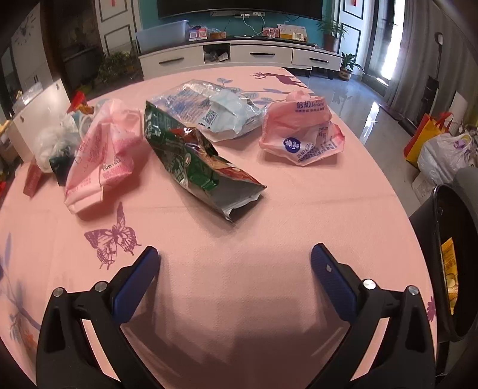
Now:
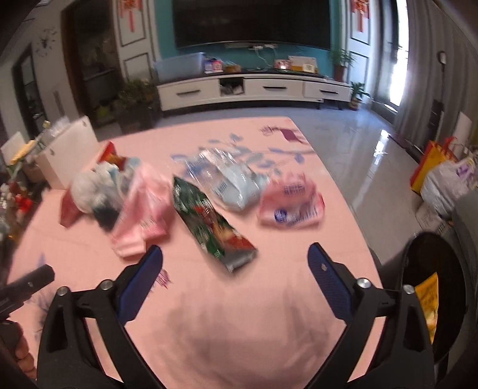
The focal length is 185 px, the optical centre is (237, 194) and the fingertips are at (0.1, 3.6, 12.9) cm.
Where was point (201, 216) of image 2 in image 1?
[181, 139]
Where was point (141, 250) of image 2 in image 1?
[99, 202]
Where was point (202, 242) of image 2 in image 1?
[182, 176]
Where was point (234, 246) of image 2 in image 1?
[230, 176]
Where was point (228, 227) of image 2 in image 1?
[220, 159]
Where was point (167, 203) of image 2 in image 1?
[136, 135]
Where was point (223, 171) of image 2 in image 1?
[211, 98]
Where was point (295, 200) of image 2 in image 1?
[310, 121]
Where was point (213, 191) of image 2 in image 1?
[198, 124]
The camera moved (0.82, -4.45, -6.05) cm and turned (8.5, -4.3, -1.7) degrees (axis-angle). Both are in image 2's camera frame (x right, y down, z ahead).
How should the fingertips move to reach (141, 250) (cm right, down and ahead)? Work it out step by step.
Same point in image 1: (99, 202)
Lens distortion: too large to triangulate
Depth ≈ 18.7 cm
Right of the camera ≈ -11.2 cm
Down from the camera ≈ 6.5 cm
Offset = (right, down, depth) − fingertips = (-11.2, 6.5, 18.7) − (0.1, 3.6, 12.9) = (-11.3, 2.9, 5.8) cm
Between the fingers? no
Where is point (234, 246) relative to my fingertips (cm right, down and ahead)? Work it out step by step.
Same point in image 1: (230, 176)
Lens distortion: small
Corrected for the turn = (230, 176) rotated by (-8.5, 4.3, 1.7) degrees = (244, 204)
Shift in y = 204 − 246 = -42 px
Pixels from centre = 204 − 194 = 10 px
Depth = (focal length × move down − pixels from centre × move ahead) ÷ shift = (185 × (-4.45) − 10 × (-6.05)) ÷ (-42) = (-823.25 − (-60.5)) ÷ (-42) = -762.75 ÷ (-42) = 18.2 cm
Right of the camera = (x − centre x) × depth ÷ focal length = (234 − 237) × 18.2 ÷ 185 = -0.3 cm
Down from the camera = (y − centre y) × depth ÷ focal length = (246 − 194) × 18.2 ÷ 185 = 5.1 cm
Offset = (right, down, depth) − fingertips = (-0.3, 5.1, 18.2) − (0.1, 3.6, 12.9) = (-0.4, 1.5, 5.3) cm
Between the fingers? no
